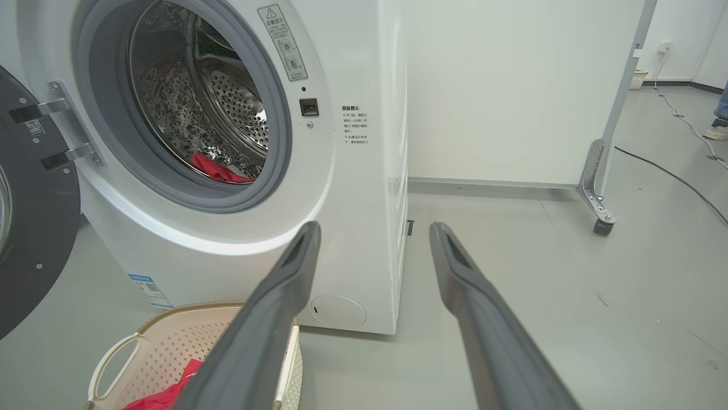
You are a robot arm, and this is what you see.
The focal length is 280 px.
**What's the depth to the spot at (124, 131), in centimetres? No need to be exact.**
43 centimetres

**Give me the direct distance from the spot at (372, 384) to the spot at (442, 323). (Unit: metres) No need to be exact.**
0.19 metres

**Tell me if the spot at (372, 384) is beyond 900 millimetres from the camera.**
No

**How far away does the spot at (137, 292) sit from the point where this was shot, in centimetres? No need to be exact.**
71 centimetres

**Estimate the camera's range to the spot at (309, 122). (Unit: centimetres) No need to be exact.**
34 centimetres

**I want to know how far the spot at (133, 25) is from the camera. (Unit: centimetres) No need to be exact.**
38 centimetres

